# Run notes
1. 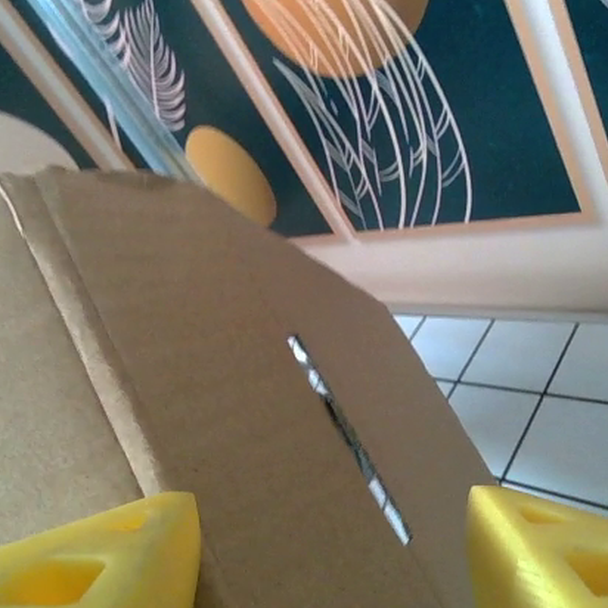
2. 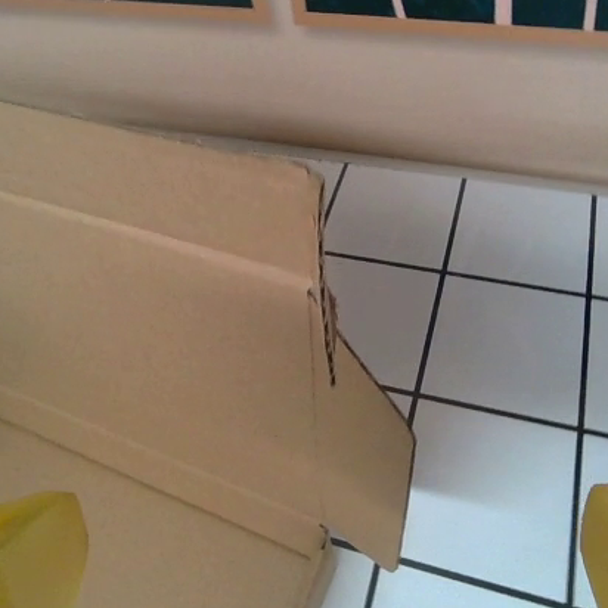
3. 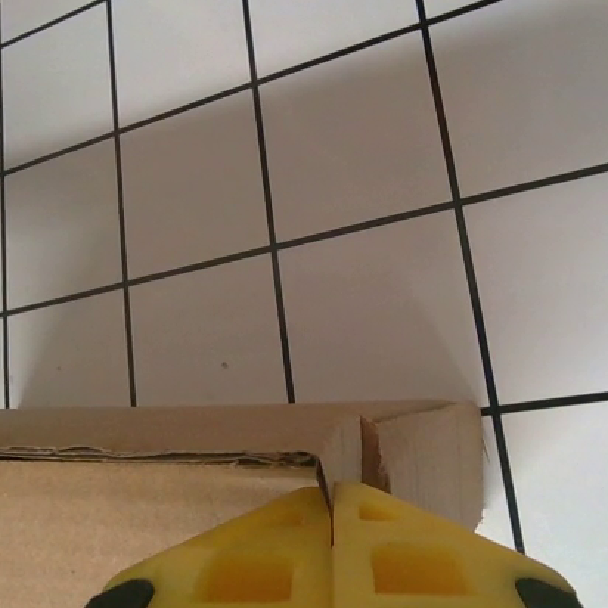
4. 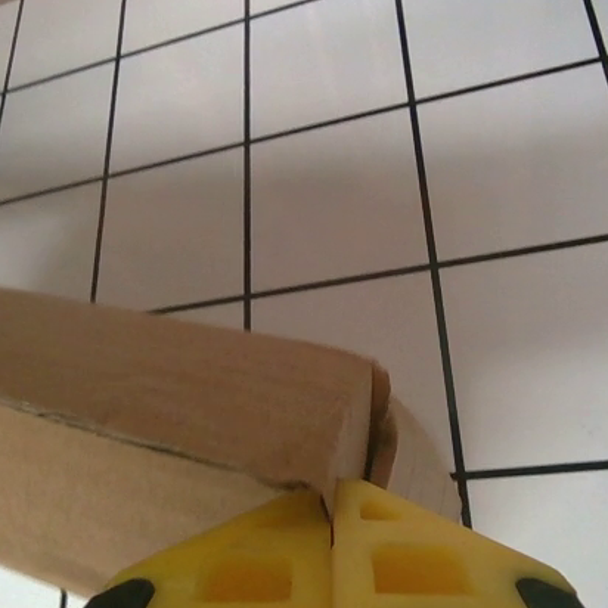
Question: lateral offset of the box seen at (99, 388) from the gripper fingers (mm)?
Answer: 40 left

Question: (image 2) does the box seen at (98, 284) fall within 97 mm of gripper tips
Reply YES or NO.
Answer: NO

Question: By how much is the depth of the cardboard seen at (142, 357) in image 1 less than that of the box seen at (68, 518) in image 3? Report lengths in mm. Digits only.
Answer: 27

